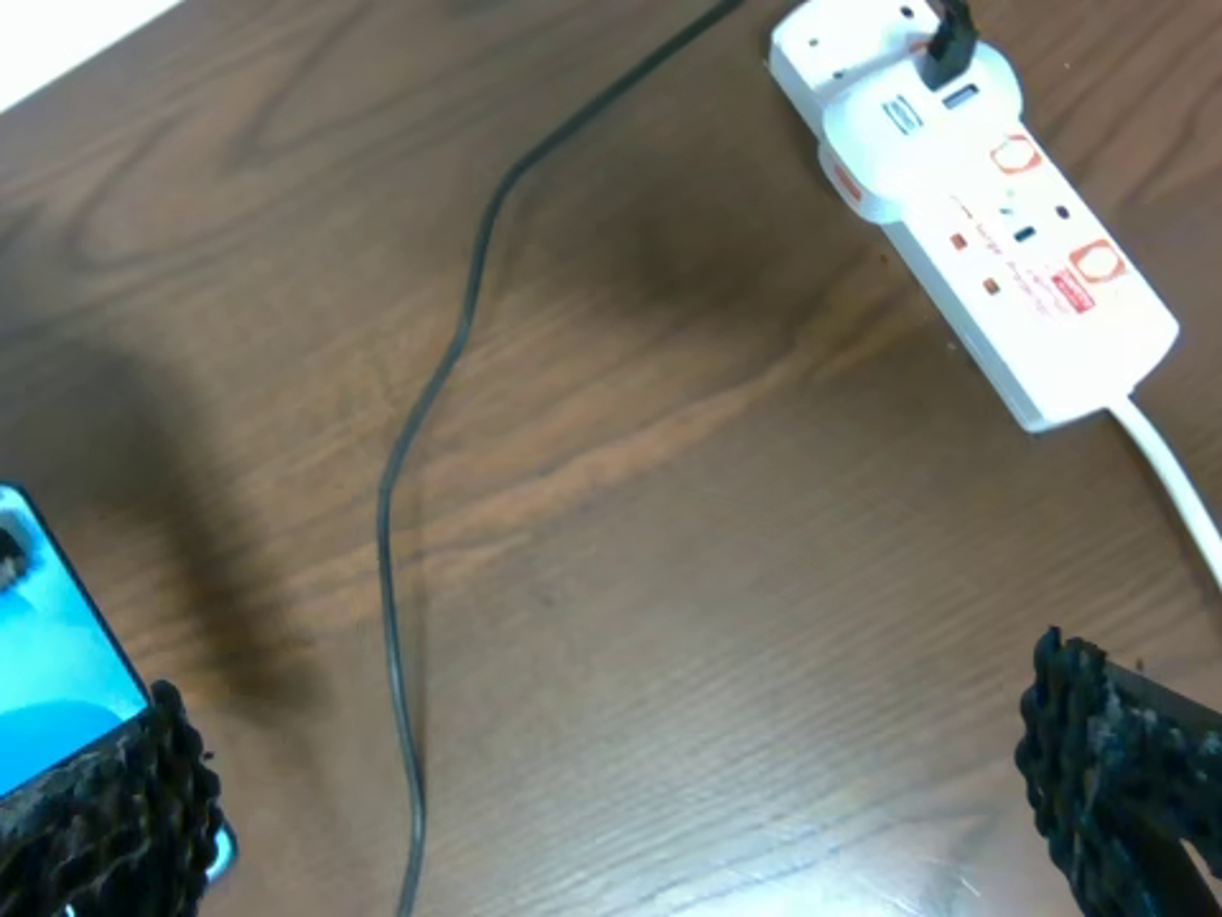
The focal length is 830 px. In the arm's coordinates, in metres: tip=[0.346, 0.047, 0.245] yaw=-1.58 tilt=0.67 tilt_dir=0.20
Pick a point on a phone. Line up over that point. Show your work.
Phone: pixel (26, 689)
Where the gripper would land: (694, 679)
Error right in the image ≈ -0.210 m
Error up in the image ≈ -0.002 m
Image right, in the arm's axes = (cos(yaw), sin(yaw)) = (cos(-1.58), sin(-1.58)) = (-0.009, -1.000)
Image up, in the arm's axes = (-sin(yaw), cos(yaw)) = (1.000, -0.009)
Move = error right * image right + error up * image up = -0.210 * (-0.009, -1.000) + (-0.002) * (1.000, -0.009) = (0.000, 0.210) m
Target = tip + move = (0.346, 0.047) + (0.000, 0.210) = (0.346, 0.257) m
Length of the move = sqrt(0.000^2 + 0.210^2) = 0.210 m
Already lined up (within 0.02 m)? 0.210 >= 0.02, so no
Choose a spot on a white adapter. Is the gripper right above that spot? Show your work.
White adapter: pixel (938, 166)
Where the gripper would land: (694, 679)
Error right in the image ≈ 0.098 m
Error up in the image ≈ 0.186 m
Image right, in the arm's axes = (cos(yaw), sin(yaw)) = (cos(-1.58), sin(-1.58)) = (-0.009, -1.000)
Image up, in the arm's axes = (-sin(yaw), cos(yaw)) = (1.000, -0.009)
Move = error right * image right + error up * image up = 0.098 * (-0.009, -1.000) + 0.186 * (1.000, -0.009) = (0.185, -0.100) m
Target = tip + move = (0.346, 0.047) + (0.185, -0.100) = (0.531, -0.053) m
Length of the move = sqrt(0.185^2 + (-0.100)^2) = 0.210 m
Lined up (within 0.02 m)? 0.210 >= 0.02, so no
